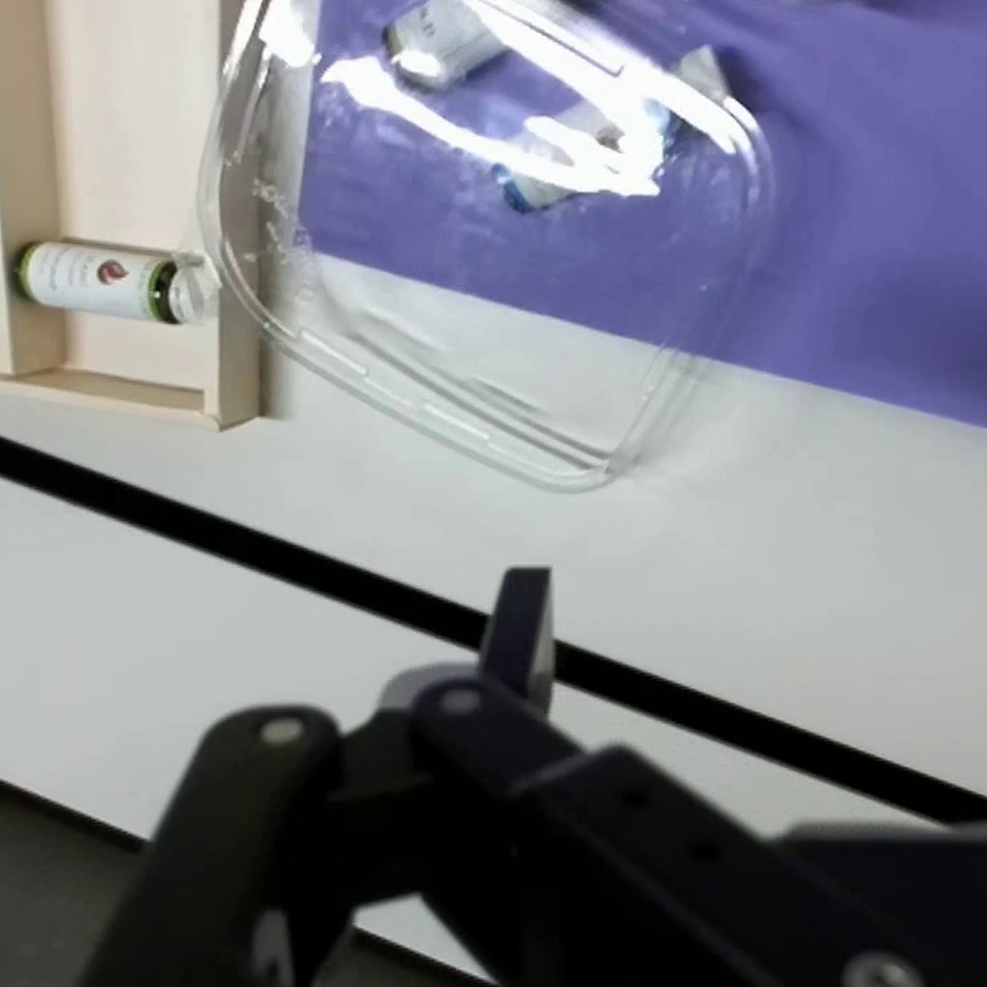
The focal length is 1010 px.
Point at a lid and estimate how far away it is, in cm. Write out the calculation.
Pixel: (488, 189)
Endpoints: (223, 85), (732, 304)
Size in the image = sqrt((732 - 223)**2 + (304 - 85)**2) = 554 px
Physical size ~ 18.7 cm
Distance = focal length * physical size / size in the image = 1010 * 18.7 / 554 = 34.1 cm
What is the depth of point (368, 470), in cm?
38.8
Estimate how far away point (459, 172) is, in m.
0.347
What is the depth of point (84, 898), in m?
0.456
